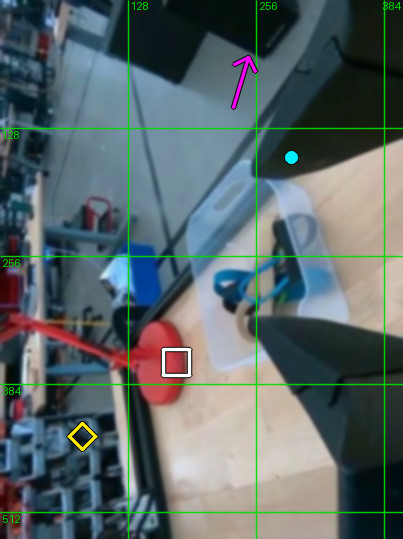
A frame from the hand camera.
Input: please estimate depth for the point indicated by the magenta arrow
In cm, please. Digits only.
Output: 189.3
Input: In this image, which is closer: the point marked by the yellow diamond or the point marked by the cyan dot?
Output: point marked by the cyan dot
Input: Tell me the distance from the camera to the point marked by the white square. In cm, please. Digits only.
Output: 58.3
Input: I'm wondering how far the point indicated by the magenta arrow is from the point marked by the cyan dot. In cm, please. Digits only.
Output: 209.9
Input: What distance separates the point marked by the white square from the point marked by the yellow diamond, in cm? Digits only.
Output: 184.0
